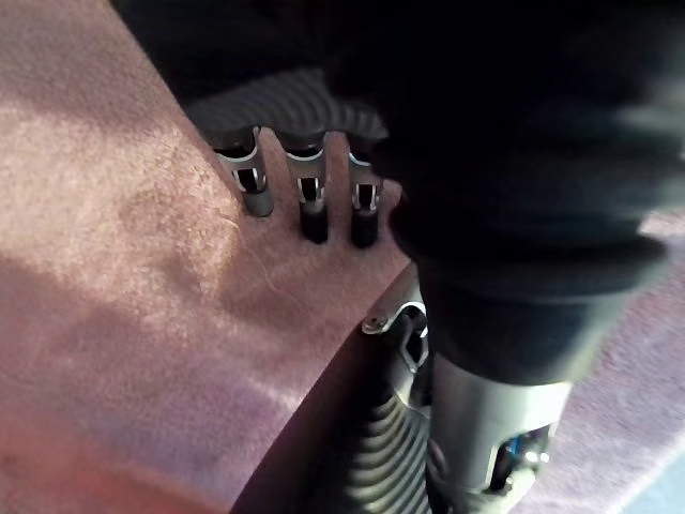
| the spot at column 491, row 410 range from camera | 8.2 centimeters |
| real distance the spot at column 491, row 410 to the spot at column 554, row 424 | 1.6 centimeters |
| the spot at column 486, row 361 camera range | 7.9 centimeters |
